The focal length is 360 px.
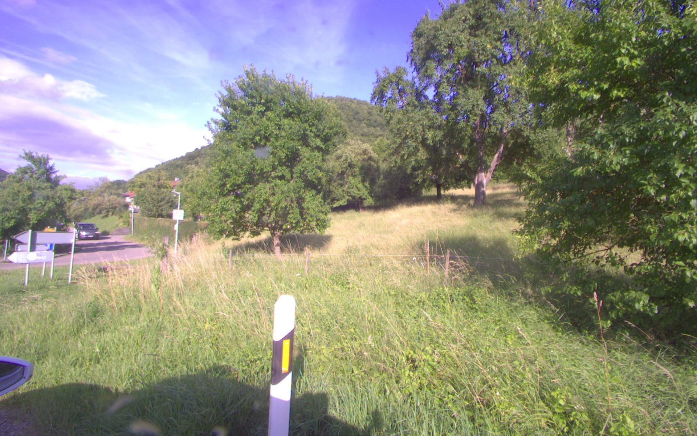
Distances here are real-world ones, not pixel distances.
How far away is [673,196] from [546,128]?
2.42 meters

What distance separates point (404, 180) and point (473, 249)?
28.6 m

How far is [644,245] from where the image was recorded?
4.99 meters

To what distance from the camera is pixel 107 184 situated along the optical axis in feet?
235

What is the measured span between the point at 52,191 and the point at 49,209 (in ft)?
4.14

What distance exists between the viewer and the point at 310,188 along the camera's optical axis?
14.4m

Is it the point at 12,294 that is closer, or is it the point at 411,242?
the point at 12,294

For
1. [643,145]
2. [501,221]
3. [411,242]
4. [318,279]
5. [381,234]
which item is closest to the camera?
[643,145]

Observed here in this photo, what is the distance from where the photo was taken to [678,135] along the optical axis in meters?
2.98

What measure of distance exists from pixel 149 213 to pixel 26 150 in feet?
79.0

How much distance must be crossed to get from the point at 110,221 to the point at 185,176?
15.0 metres

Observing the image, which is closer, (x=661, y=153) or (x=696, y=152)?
(x=696, y=152)

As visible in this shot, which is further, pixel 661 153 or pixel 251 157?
pixel 251 157

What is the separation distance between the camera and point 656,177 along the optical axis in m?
3.39

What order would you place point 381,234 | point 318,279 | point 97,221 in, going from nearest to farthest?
1. point 318,279
2. point 381,234
3. point 97,221

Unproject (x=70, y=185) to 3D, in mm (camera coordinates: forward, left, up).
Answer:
(24155, 18836, 2561)

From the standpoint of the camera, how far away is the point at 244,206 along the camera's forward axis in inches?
552

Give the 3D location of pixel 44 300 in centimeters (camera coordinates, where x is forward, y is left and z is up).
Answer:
(724, 617, -148)

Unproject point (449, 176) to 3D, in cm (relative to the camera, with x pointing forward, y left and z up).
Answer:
(3064, -866, 402)

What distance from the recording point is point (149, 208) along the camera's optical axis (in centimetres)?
4637

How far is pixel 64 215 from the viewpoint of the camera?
23673 mm

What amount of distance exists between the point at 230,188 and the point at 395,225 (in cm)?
1111

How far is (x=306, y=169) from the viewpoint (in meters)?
14.0
